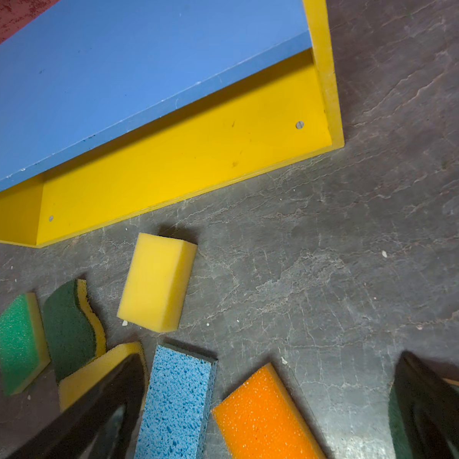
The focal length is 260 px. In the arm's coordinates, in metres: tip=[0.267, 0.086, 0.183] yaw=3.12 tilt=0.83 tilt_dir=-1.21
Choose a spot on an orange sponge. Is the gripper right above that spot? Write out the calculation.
Orange sponge: at (263, 427)
Going straight down, the gripper lands at: (334, 333)
Offset right in the picture ~ -0.065 m
Offset up in the picture ~ -0.074 m
Picture right, in the arm's axes = (cos(yaw), sin(yaw)) = (cos(3.12), sin(3.12)) = (-1.000, 0.022)
Picture up, in the arm's axes = (-sin(yaw), cos(yaw)) = (-0.022, -1.000)
Move = offset right * picture right + offset up * picture up = -0.065 * (-1.000, 0.022) + (-0.074) * (-0.022, -1.000) = (0.067, 0.073) m
Target = tip + move = (0.267, 0.086) + (0.067, 0.073) = (0.334, 0.159) m
Length of the move = sqrt(0.067**2 + 0.073**2) = 0.099 m
Lined up (within 0.02 m)? 0.099 >= 0.02, so no
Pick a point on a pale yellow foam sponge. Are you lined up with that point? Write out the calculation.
Pale yellow foam sponge: at (151, 305)
Going straight down, the gripper lands at: (334, 333)
Offset right in the picture ~ -0.198 m
Offset up in the picture ~ 0.024 m
Picture right, in the arm's axes = (cos(yaw), sin(yaw)) = (cos(3.12), sin(3.12)) = (-1.000, 0.022)
Picture up, in the arm's axes = (-sin(yaw), cos(yaw)) = (-0.022, -1.000)
Move = offset right * picture right + offset up * picture up = -0.198 * (-1.000, 0.022) + 0.024 * (-0.022, -1.000) = (0.197, -0.028) m
Target = tip + move = (0.267, 0.086) + (0.197, -0.028) = (0.464, 0.058) m
Length of the move = sqrt(0.197**2 + (-0.028)**2) = 0.199 m
Lined up (within 0.02 m)? 0.199 >= 0.02, so no
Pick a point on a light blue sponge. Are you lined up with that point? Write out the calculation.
Light blue sponge: at (184, 371)
Going straight down, the gripper lands at: (334, 333)
Offset right in the picture ~ -0.160 m
Offset up in the picture ~ -0.040 m
Picture right, in the arm's axes = (cos(yaw), sin(yaw)) = (cos(3.12), sin(3.12)) = (-1.000, 0.022)
Picture up, in the arm's axes = (-sin(yaw), cos(yaw)) = (-0.022, -1.000)
Move = offset right * picture right + offset up * picture up = -0.160 * (-1.000, 0.022) + (-0.040) * (-0.022, -1.000) = (0.161, 0.036) m
Target = tip + move = (0.267, 0.086) + (0.161, 0.036) = (0.428, 0.122) m
Length of the move = sqrt(0.161**2 + 0.036**2) = 0.165 m
Lined up (within 0.02 m)? 0.165 >= 0.02, so no
